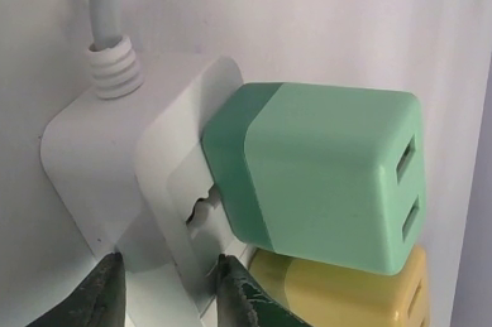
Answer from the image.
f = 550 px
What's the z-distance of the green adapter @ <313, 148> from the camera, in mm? 113 millimeters.
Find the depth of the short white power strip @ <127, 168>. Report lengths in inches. 4.6 inches.
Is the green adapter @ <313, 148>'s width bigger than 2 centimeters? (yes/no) Yes.
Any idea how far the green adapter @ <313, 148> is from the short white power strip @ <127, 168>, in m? 0.040 meters.
